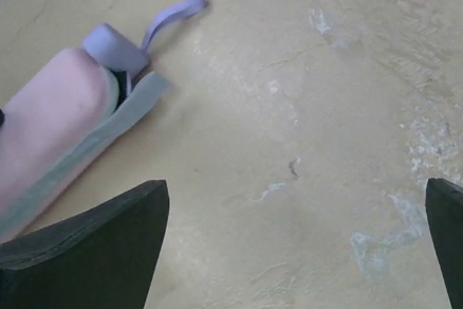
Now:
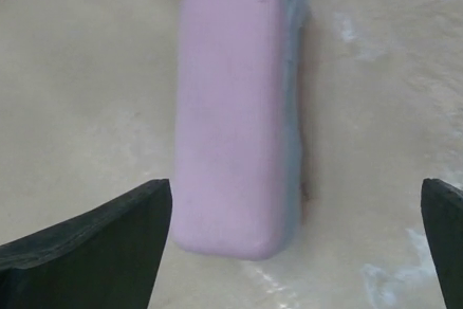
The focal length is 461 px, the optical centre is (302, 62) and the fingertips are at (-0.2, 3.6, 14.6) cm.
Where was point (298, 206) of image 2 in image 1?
[288, 184]
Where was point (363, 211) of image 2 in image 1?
[347, 182]
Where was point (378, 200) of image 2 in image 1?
[361, 171]
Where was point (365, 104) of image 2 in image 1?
[343, 85]
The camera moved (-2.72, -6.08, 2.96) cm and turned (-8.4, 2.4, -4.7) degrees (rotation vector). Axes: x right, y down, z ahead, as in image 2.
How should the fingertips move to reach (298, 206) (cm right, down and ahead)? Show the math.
In image 1: (288, 184)
Lens distortion: small
With the camera's turn undone = (288, 184) rotated by (8.4, -2.4, 4.7) degrees = (262, 112)
Disparity in y = 112 - 206 = -94 px
Pixels from centre = 112 - 62 = 50 px
Depth = (focal length · move down - pixels from centre · move ahead) / disparity = (461 · (-6.08) - 50 · 2.96) / (-94) = (-2802.88 - 148) / (-94) = -2950.88 / (-94) = 31.4 cm
Right of the camera = (x - centre x) · depth / focal length = (298 - 302) · 31.4 / 461 = -0.3 cm
Down from the camera = (y - centre y) · depth / focal length = (206 - 62) · 31.4 / 461 = 9.8 cm
Offset = (right, down, depth) - fingertips = (-0.3, 9.8, 31.4) - (-0.2, 3.6, 14.6) = (-0.1, 6.2, 16.8) cm
Is that point where the fingertips would close? no
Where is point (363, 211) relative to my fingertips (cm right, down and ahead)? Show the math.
In image 1: (347, 182)
Lens distortion: small
With the camera's turn undone = (347, 182) rotated by (8.4, -2.4, 4.7) degrees = (320, 114)
Disparity in y = 114 - 211 = -97 px
Pixels from centre = 114 - 62 = 52 px
Depth = (focal length · move down - pixels from centre · move ahead) / disparity = (461 · (-6.08) - 52 · 2.96) / (-97) = (-2802.88 - 153.92) / (-97) = -2956.8 / (-97) = 30.5 cm
Right of the camera = (x - centre x) · depth / focal length = (363 - 302) · 30.5 / 461 = 4.0 cm
Down from the camera = (y - centre y) · depth / focal length = (211 - 62) · 30.5 / 461 = 9.9 cm
Offset = (right, down, depth) - fingertips = (4.0, 9.9, 30.5) - (-0.2, 3.6, 14.6) = (4.2, 6.3, 15.9) cm
Is that point where the fingertips would close? no
